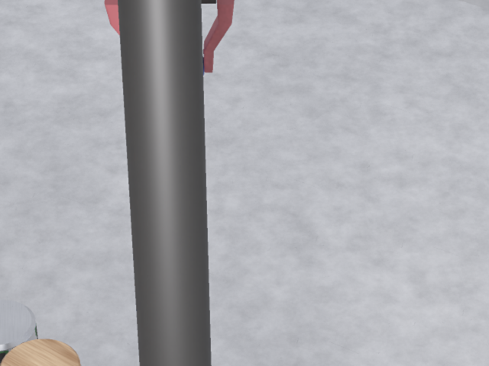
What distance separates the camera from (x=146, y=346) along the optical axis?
3.198ft

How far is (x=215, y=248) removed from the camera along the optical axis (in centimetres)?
311.1

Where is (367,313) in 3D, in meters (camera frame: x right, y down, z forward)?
(0.248, 0.261, 2.955)

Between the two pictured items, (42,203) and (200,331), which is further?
(42,203)

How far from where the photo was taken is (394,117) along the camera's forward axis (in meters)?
3.476

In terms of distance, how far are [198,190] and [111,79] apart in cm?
271.9

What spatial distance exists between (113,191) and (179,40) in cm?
242.5

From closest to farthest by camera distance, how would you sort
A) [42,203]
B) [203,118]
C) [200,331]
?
[203,118] < [200,331] < [42,203]

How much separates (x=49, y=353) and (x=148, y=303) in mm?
487

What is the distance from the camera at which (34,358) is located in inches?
55.55

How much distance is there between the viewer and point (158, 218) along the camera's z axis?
915 millimetres

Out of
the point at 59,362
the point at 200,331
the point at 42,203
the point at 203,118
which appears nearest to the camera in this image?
the point at 203,118

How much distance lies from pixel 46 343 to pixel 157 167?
57.4cm

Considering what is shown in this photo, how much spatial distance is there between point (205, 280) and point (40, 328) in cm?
201.6

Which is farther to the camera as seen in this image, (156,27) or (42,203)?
(42,203)

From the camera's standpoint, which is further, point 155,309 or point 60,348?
point 60,348

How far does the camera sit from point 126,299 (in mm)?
2990

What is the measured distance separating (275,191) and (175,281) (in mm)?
2324

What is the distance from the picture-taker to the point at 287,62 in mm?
3660

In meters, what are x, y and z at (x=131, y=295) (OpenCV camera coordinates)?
(-0.231, 0.229, 2.999)

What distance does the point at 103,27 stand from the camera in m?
3.794

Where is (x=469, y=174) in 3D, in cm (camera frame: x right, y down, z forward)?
(50.5, -1.8, 330.4)

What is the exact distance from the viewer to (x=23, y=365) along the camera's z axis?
140.4 centimetres
